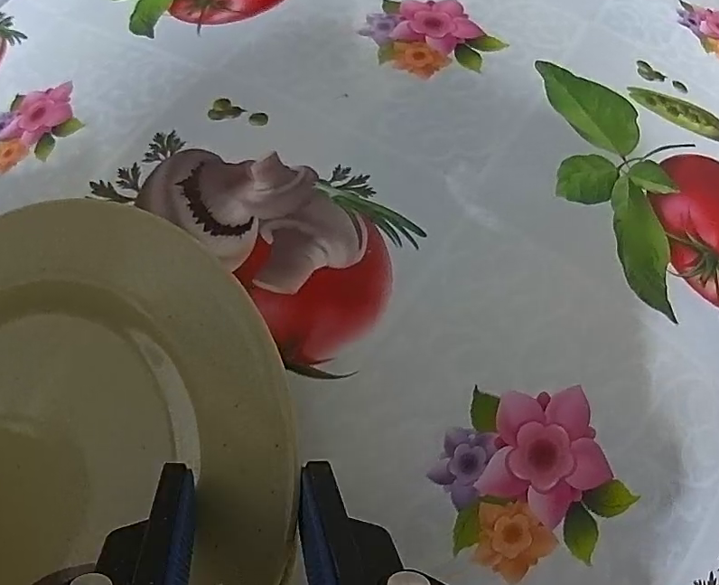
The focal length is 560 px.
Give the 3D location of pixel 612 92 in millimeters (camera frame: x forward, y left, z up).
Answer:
(204, -108, 82)

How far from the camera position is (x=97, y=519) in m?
0.120

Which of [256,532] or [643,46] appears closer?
[256,532]

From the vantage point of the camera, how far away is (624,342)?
16.0 cm

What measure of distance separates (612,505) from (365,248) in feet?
0.356

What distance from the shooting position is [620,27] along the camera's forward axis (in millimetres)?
223

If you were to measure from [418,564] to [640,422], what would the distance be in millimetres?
78

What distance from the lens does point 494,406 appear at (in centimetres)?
15.3

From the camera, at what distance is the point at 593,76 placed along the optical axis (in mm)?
207

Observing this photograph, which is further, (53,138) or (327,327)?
(53,138)

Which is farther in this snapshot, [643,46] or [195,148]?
[643,46]

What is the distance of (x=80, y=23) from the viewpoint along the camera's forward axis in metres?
0.242

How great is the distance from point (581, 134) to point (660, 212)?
0.041 m

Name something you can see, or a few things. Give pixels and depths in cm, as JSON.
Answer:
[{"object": "top plate", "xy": [58, 409], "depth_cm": 12.7}]

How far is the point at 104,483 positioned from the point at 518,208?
0.150 meters

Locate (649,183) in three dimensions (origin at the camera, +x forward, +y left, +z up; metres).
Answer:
(0.185, -0.110, 0.041)

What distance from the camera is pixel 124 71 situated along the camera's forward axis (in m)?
0.219

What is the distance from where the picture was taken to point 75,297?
0.434 feet
